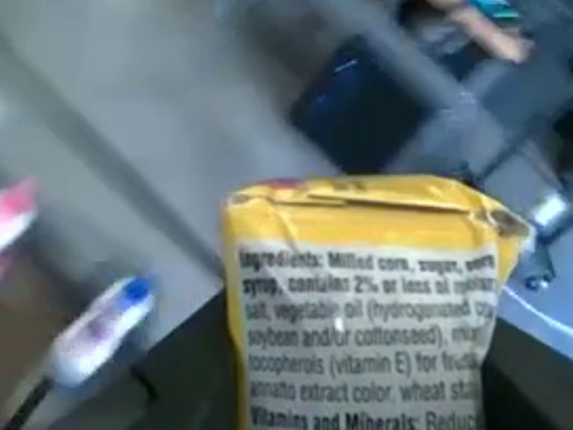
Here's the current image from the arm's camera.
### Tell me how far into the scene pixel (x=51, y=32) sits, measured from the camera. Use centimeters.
239 cm.

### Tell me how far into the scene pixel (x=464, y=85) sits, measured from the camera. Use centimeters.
290 cm.

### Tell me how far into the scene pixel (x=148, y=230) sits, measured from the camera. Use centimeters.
198 cm.

